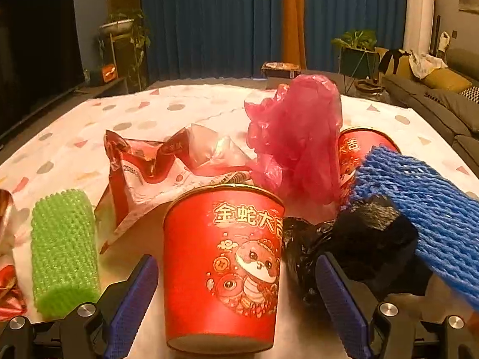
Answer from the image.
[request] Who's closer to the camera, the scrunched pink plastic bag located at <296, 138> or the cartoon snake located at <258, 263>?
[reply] the cartoon snake
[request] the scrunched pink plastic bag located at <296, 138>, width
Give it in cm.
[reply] 7.1 centimetres
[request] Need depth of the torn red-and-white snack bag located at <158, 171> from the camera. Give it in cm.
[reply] 18.3 centimetres
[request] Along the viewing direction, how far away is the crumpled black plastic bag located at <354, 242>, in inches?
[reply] 4.1 inches
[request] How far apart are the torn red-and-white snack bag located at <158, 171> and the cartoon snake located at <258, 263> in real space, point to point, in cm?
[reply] 10.5 centimetres
